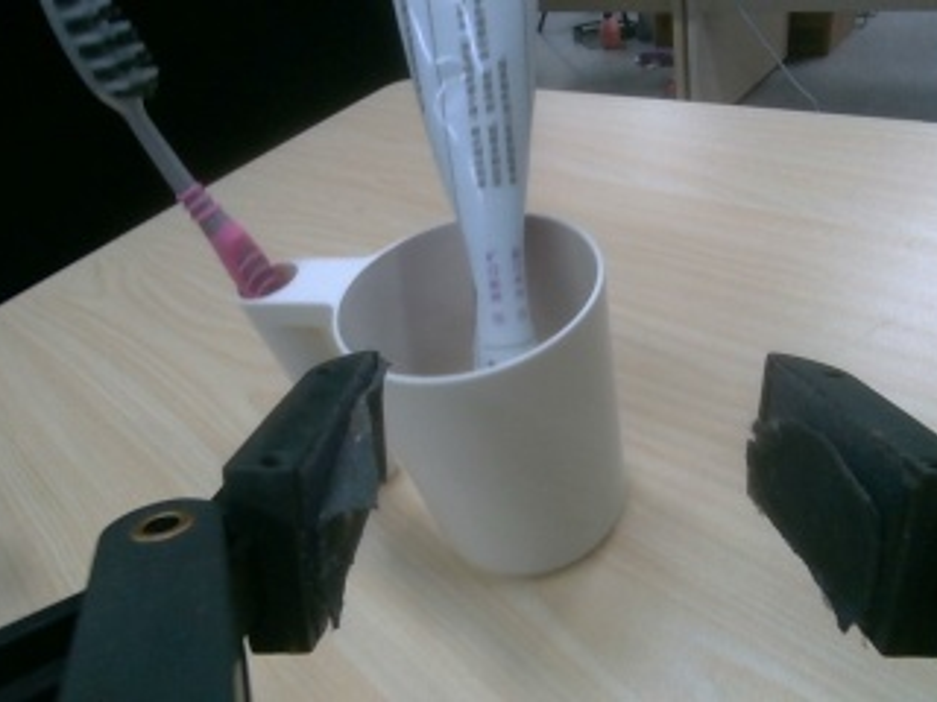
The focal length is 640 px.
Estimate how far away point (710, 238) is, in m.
0.331
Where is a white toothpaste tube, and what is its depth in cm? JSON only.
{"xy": [467, 36], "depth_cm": 15.2}
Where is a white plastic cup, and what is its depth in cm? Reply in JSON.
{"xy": [505, 431], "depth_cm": 16.3}
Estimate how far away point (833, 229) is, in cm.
31.5
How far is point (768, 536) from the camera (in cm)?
20.6
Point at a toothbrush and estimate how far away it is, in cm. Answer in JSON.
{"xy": [95, 36], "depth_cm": 15.3}
